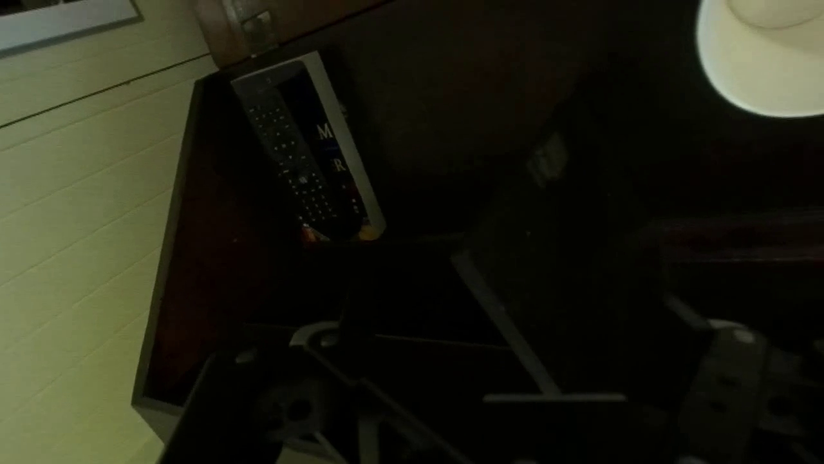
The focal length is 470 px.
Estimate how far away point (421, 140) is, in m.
0.449
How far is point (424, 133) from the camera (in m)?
0.444
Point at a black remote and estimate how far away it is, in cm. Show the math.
Position in the image: (293, 148)
Endpoints: (273, 65), (353, 239)
Span in pixels = sqrt((353 - 273)^2 + (239 - 65)^2) = 192 px
Actual span ≈ 18.5 cm
Distance = focal length * actual span / span in pixels = 470 * 18.5 / 192 = 45.3 cm
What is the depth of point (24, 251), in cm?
74.8
